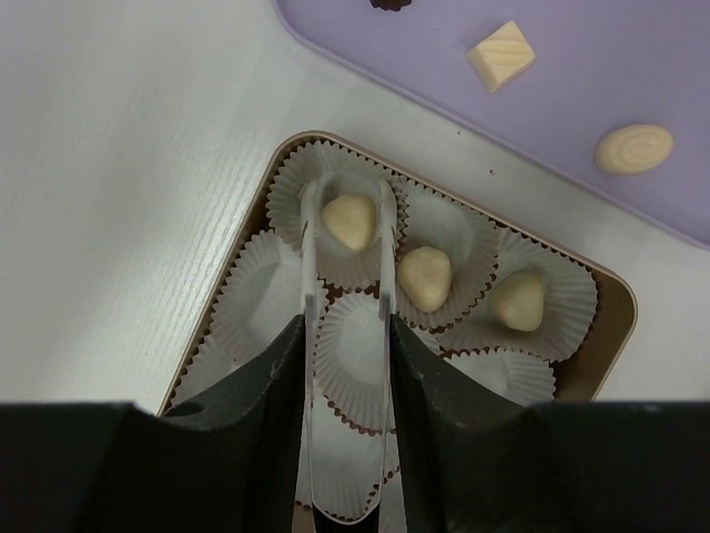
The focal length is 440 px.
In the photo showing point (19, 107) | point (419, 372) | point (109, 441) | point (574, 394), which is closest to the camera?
point (109, 441)

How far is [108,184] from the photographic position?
0.250 m

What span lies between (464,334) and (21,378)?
26.8 centimetres

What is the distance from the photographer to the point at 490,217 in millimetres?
200

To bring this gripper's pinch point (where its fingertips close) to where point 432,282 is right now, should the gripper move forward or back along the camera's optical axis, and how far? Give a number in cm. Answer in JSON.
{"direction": "forward", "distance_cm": 8.0}

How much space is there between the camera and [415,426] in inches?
3.27

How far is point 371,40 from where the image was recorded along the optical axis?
0.778ft

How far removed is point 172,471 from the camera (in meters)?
0.045

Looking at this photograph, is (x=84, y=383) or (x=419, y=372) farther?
(x=84, y=383)

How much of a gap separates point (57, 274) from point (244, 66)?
0.544ft

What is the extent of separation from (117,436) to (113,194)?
254 millimetres

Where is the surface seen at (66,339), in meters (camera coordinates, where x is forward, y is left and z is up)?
(0.262, 0.175, -0.044)

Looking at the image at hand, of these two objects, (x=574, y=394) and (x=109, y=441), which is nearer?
(x=109, y=441)

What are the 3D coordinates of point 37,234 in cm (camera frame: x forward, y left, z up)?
(25.4, 18.7, 2.0)

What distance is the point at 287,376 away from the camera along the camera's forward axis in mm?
98

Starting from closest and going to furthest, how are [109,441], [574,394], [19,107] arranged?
[109,441] < [574,394] < [19,107]

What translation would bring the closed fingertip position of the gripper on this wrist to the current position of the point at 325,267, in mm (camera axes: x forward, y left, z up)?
(80, 12, 21)

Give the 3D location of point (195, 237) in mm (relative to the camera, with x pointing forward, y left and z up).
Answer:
(253, 92, 18)

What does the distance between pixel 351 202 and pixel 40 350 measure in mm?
211

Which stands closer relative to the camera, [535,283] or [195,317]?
[535,283]

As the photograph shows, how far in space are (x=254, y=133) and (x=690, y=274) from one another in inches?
10.43

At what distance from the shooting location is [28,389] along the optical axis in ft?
0.872

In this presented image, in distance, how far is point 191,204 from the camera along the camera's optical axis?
0.251 meters

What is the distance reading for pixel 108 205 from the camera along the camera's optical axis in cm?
25.2

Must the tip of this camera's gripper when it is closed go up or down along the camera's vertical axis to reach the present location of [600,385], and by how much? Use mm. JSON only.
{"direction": "down", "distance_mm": 34}

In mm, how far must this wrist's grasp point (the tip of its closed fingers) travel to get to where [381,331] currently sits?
103

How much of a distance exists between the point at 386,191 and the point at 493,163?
0.228ft
